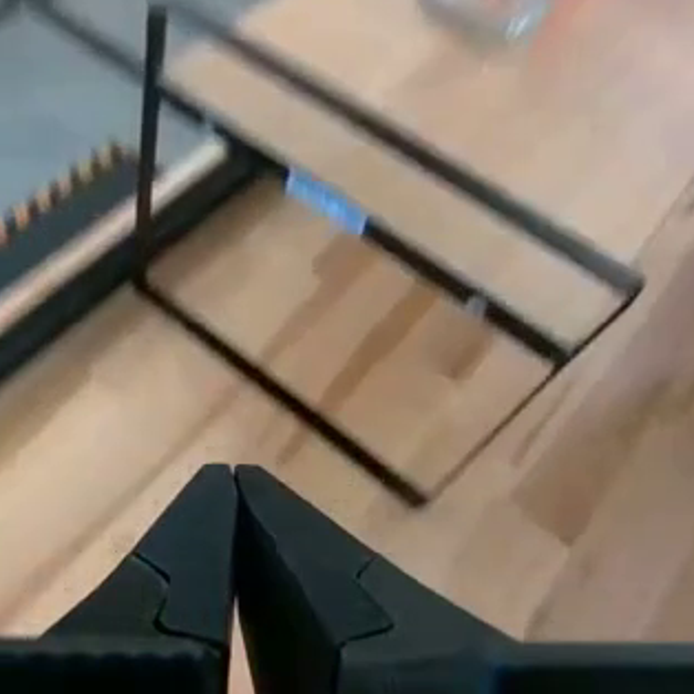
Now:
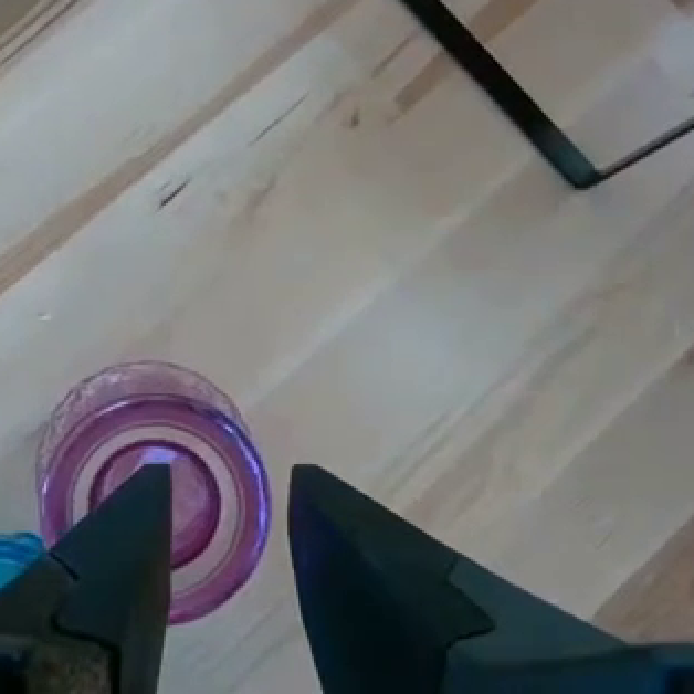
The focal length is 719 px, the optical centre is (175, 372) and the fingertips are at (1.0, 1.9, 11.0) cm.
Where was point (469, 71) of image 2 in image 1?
[324, 436]
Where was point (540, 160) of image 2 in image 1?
[385, 493]
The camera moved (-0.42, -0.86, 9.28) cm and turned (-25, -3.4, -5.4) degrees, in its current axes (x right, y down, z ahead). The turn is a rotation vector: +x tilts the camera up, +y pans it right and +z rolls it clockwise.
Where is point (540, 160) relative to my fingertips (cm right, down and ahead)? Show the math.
Same point in image 1: (385, 493)
Lens distortion: small
With the camera's turn undone = (385, 493) rotated by (25, 3.4, 5.4) degrees = (439, 196)
Shift in x = 439 − 540 = -101 px
Pixels from centre = 439 − 175 = 264 px
Depth = (focal length × move right − pixels from centre × move ahead) ÷ shift = (719 × (-0.42) − 264 × 9.28) ÷ (-101) = (-301.98 − 2449.92) ÷ (-101) = -2751.9 ÷ (-101) = 27.2 cm
Right of the camera ≈ 14.0 cm
Down from the camera ≈ -8.1 cm
Offset = (right, down, depth) − fingertips = (14.0, -8.1, 27.2) − (1.0, 1.9, 11.0) = (13.0, -10.0, 16.2) cm
Between the fingers? no
